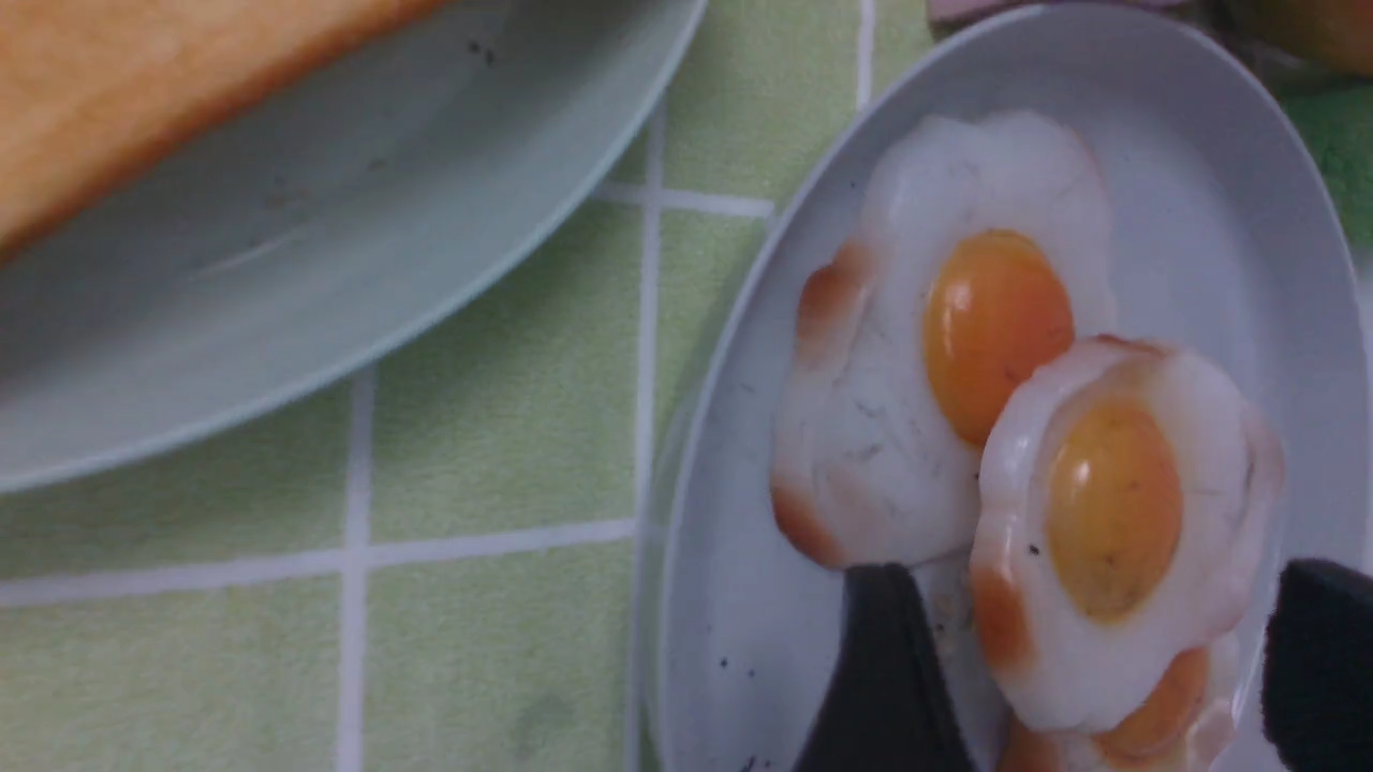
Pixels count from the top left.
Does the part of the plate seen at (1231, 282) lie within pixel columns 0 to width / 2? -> No
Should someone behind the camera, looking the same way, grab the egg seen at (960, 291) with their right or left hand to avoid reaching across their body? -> Right
